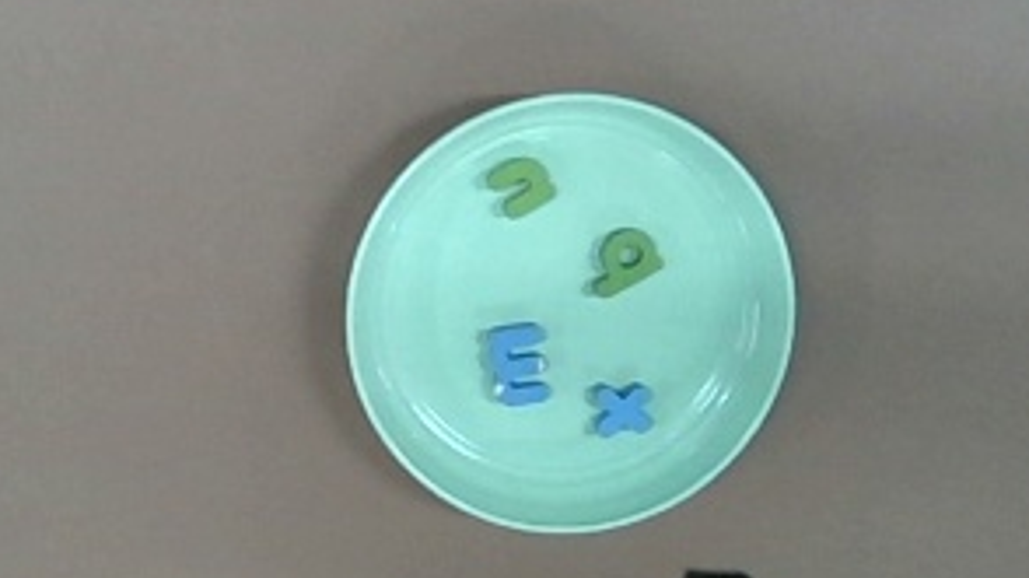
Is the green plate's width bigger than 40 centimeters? No
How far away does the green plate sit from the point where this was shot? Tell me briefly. Its depth is about 62.0 centimeters.
